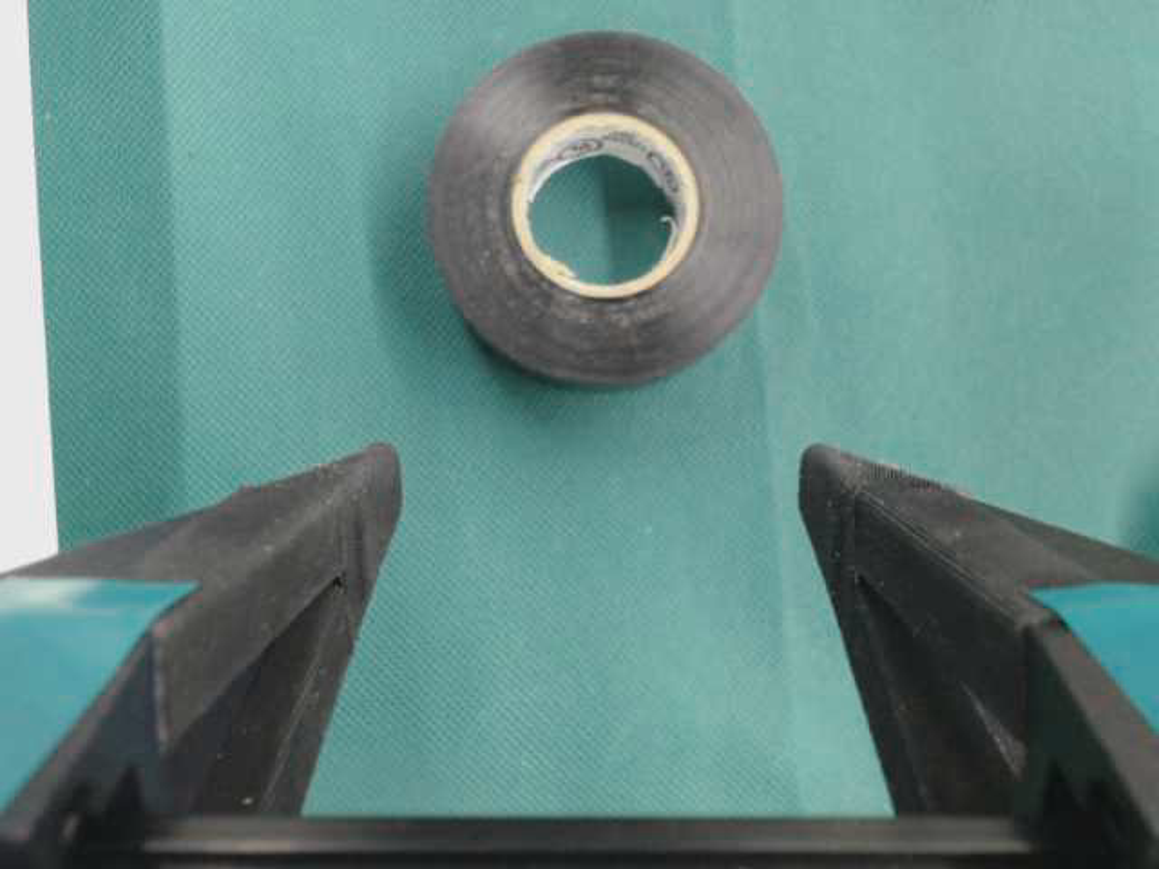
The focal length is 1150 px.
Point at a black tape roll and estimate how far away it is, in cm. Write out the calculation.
Pixel: (629, 98)
Edges: (430, 208), (781, 208)
Span in pixels = 781 − 430 = 351 px
Physical span ≈ 6.8 cm
Depth = focal length × physical span ÷ span in pixels = 1150 × 6.8 ÷ 351 = 22.3 cm
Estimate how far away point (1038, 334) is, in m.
0.244
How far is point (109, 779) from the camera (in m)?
0.091
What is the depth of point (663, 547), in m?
0.236
